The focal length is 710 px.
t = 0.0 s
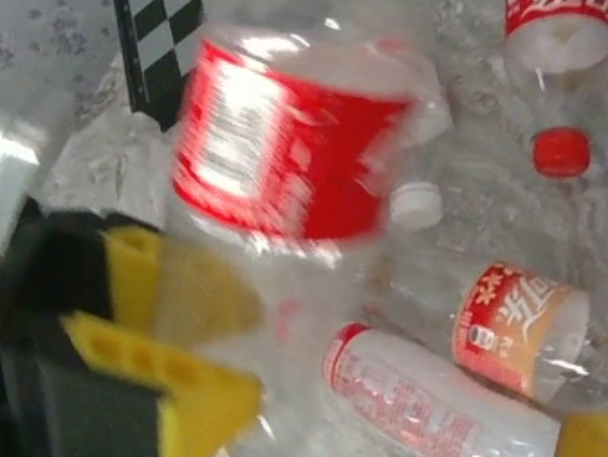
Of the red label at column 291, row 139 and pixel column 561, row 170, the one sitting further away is pixel column 561, row 170.
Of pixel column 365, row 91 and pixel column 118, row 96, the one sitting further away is pixel column 118, row 96.
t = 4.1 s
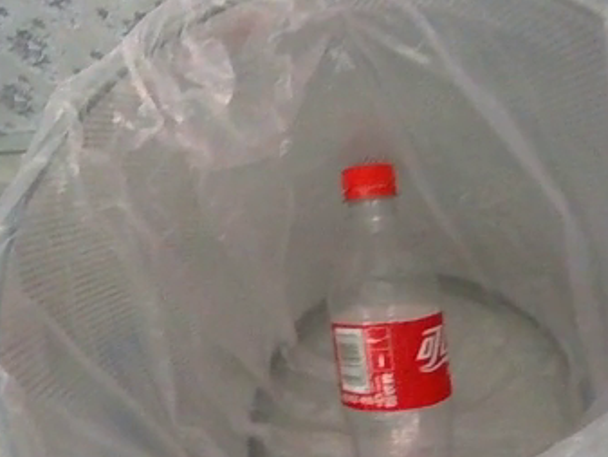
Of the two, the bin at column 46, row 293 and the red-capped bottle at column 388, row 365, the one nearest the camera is the bin.
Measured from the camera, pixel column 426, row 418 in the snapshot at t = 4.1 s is 0.385 m away.
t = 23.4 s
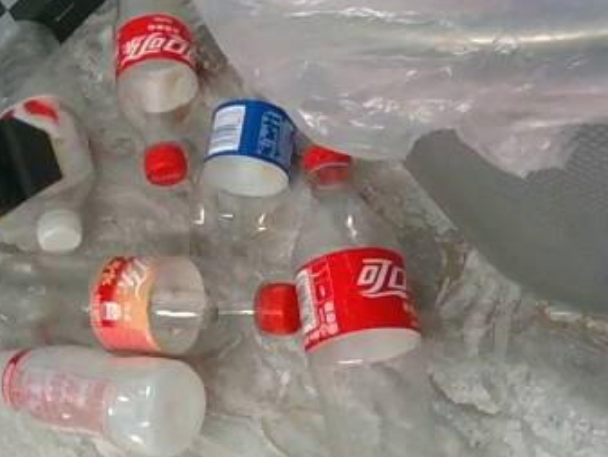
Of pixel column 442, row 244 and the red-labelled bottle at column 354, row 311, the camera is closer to the red-labelled bottle at column 354, row 311.
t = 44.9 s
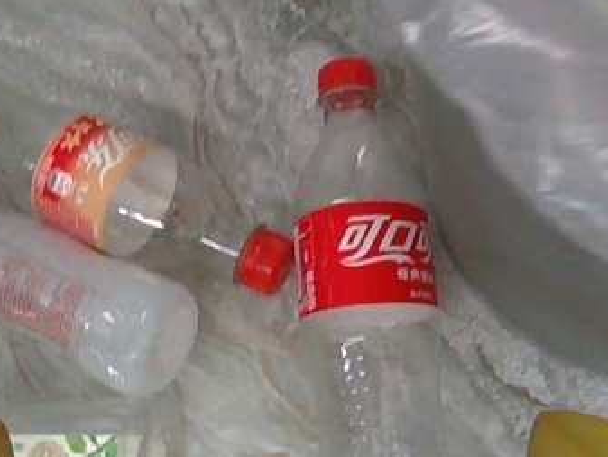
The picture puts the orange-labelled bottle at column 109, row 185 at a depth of 0.327 m.
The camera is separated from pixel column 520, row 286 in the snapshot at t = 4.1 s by 0.458 m.
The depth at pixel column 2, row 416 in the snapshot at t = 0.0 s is 0.203 m.
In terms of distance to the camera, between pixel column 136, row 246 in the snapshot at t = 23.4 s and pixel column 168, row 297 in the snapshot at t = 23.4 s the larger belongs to pixel column 136, row 246 in the snapshot at t = 23.4 s.
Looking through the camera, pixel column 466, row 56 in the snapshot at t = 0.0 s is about 0.502 m away.
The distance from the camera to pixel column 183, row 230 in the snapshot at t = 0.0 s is 0.207 m.
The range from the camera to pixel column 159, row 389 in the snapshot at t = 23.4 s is 0.396 m.
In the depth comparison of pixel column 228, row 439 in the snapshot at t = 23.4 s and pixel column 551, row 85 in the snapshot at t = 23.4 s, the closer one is pixel column 551, row 85 in the snapshot at t = 23.4 s.
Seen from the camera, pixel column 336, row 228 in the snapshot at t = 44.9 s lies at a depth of 0.305 m.
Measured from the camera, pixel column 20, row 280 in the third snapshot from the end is 0.256 m away.
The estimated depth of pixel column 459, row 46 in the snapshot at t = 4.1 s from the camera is 0.302 m.
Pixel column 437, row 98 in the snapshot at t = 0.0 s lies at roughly 0.491 m from the camera.
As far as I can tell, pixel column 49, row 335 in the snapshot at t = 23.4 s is 0.523 m from the camera.
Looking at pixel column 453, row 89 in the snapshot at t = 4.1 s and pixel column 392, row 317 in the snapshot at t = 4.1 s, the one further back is pixel column 392, row 317 in the snapshot at t = 4.1 s.
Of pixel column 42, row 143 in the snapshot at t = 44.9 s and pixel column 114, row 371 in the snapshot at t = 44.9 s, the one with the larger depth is pixel column 42, row 143 in the snapshot at t = 44.9 s.
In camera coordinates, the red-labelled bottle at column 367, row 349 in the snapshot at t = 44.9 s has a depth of 0.293 m.
